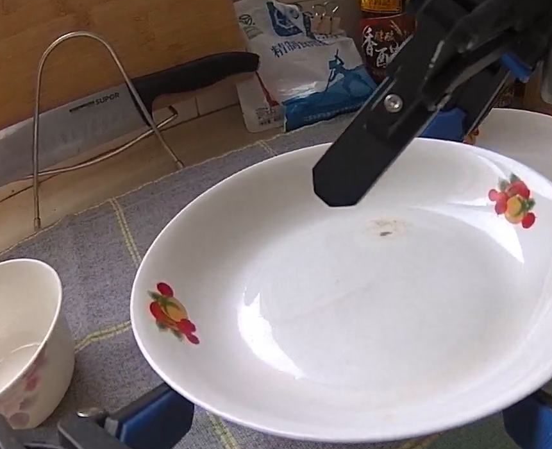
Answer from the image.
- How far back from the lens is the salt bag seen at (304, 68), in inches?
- approximately 18.4 inches
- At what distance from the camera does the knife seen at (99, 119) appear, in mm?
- approximately 405 millimeters
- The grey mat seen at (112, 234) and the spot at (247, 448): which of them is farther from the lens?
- the grey mat seen at (112, 234)
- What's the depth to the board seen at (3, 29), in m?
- approximately 0.354 meters
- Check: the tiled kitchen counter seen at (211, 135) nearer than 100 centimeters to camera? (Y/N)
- Y
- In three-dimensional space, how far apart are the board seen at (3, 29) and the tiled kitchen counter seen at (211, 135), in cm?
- approximately 24.3 centimeters
